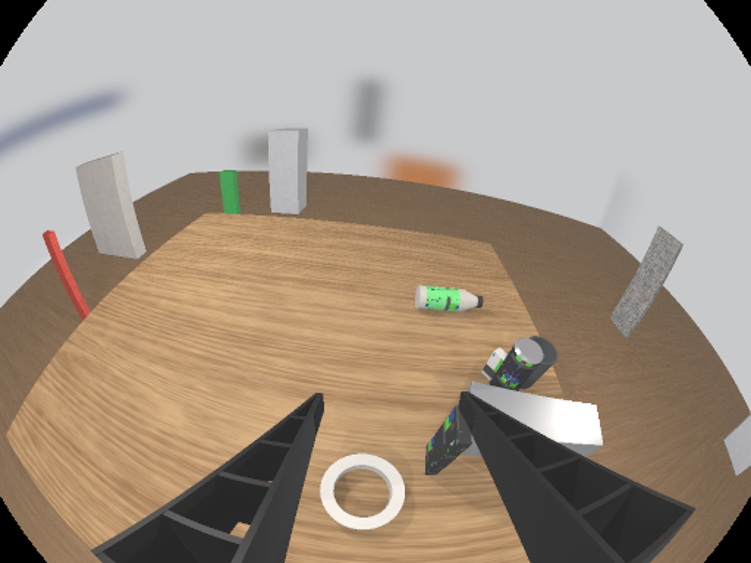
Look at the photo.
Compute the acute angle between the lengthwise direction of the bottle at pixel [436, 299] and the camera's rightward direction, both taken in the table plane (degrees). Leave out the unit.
1
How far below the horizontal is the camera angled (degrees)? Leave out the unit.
35
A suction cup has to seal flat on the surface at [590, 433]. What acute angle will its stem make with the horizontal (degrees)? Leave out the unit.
90
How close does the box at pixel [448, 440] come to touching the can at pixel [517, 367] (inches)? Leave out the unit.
5
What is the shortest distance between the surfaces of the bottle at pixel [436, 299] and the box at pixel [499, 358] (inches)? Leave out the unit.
6
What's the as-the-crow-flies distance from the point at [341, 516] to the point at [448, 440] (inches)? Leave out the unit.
7
